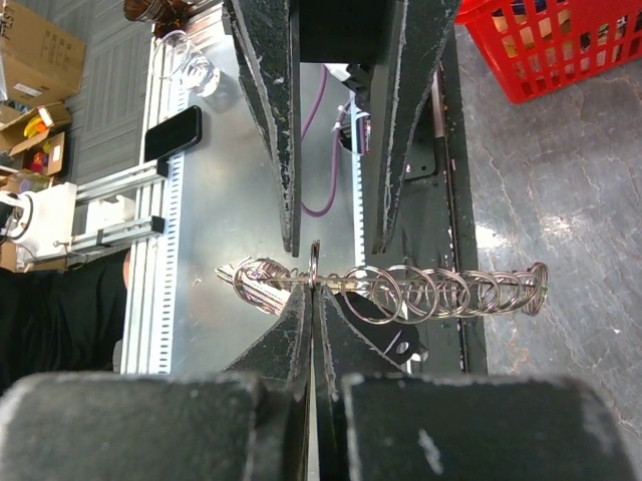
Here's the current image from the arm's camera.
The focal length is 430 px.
For this image, determine the depth of the spot at (319, 50). About 0.164 m
which of the spot at (285, 335) and the spot at (134, 244) does the camera see from farther away The spot at (134, 244)
What's the depth to the spot at (318, 195)? About 0.631 m
From this vantage point, how far off is the spot at (510, 356)? About 0.466 m
